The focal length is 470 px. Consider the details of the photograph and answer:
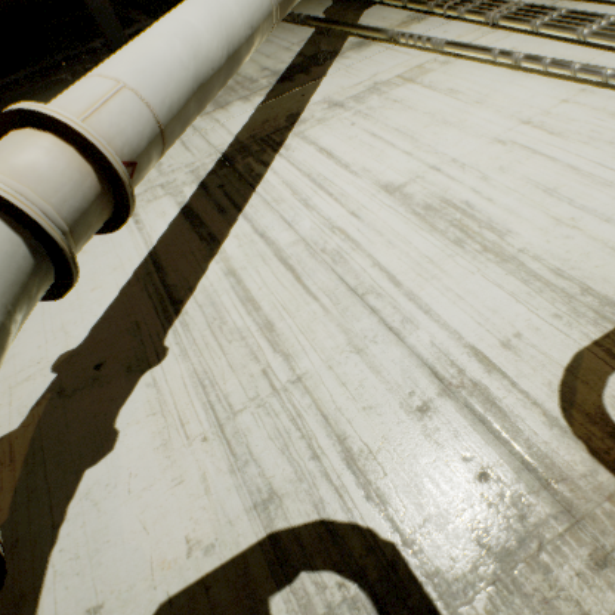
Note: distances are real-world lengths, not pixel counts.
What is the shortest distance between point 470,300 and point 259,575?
5.68 feet

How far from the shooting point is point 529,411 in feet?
6.41

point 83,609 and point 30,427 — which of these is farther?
point 30,427

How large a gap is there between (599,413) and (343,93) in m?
4.41

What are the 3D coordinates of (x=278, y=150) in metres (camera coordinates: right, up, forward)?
(-0.24, 1.43, 4.69)

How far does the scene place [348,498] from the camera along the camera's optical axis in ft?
6.30

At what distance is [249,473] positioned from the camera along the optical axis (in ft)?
7.11

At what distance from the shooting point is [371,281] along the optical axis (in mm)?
2920

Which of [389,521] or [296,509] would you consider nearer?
[389,521]

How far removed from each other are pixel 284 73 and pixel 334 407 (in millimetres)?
5193

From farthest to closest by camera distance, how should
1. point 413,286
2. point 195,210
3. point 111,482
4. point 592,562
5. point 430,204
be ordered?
1. point 195,210
2. point 430,204
3. point 413,286
4. point 111,482
5. point 592,562

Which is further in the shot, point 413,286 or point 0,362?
point 413,286

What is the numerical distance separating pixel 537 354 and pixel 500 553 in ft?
3.24

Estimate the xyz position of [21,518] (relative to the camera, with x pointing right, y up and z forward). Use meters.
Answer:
(-1.38, -1.04, 2.38)

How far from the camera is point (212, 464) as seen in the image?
227 centimetres

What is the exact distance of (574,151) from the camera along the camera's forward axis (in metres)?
3.32

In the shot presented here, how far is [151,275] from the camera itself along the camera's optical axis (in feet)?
12.1

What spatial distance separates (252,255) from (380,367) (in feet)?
4.94

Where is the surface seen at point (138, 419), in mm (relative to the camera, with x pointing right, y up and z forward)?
(-907, -623, 2642)

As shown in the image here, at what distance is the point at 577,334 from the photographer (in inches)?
85.7

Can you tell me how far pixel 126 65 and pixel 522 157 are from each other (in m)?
2.60

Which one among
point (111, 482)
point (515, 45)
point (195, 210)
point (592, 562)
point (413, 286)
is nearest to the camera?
point (592, 562)

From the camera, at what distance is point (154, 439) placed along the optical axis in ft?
8.19
